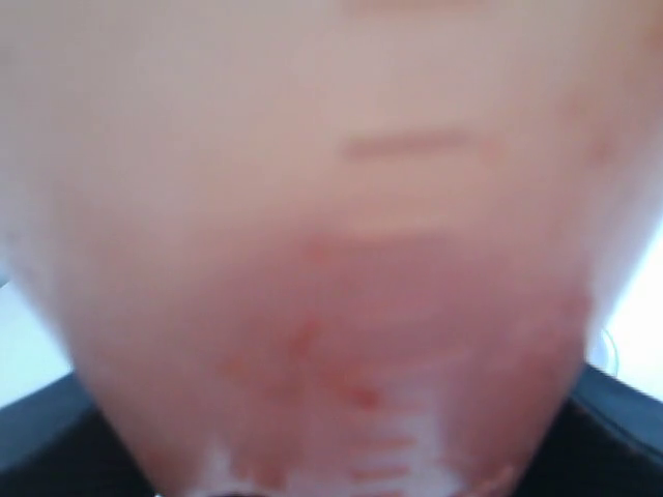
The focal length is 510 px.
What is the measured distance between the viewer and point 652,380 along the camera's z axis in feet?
0.867

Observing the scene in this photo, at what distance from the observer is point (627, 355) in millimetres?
275

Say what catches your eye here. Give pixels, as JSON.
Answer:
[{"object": "bottle", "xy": [332, 259]}]

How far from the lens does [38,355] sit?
1.343 ft
